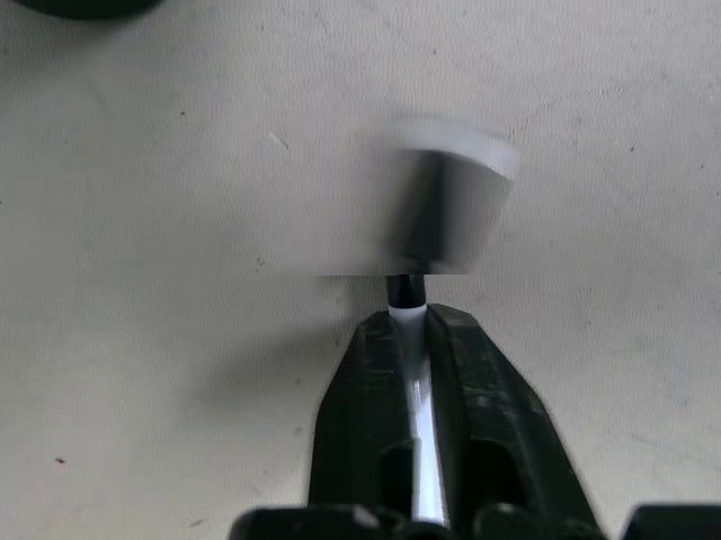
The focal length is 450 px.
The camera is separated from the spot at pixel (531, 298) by 103 mm.
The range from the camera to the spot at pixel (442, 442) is 81 mm.
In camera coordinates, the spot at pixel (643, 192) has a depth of 97 mm.
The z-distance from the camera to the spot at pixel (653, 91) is 91 mm.
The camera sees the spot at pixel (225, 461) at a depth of 117 mm.
